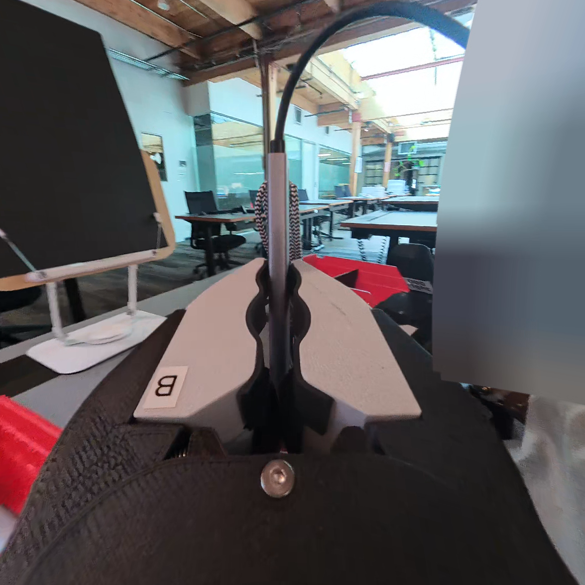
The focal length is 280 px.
Taking depth into account, what's the distance between the red bin at (363, 280) and the slim silver hub at (278, 223)? [centimetres]
Answer: 65.2cm
Taking depth into account, what's the distance between the point at (23, 283) and the point at (23, 488)? [centimetres]
Answer: 29.4cm
Taking depth into account, what's the distance between the point at (574, 507) and the point at (57, 325)? [centimetres]
Answer: 70.3cm
Taking depth into account, what's the distance between the point at (226, 223) and the point at (112, 279)? [centimetres]
Answer: 170.9cm
Need the closer of the red bin at (363, 280) and the point at (57, 325) to the camera.
Answer: the point at (57, 325)
From the viewpoint of this shot, is the point at (23, 488) under 44cm away?
Answer: yes
From where this photo was taken, how far away is the slim silver hub at (278, 223)? [centimetres]
Answer: 11.1cm
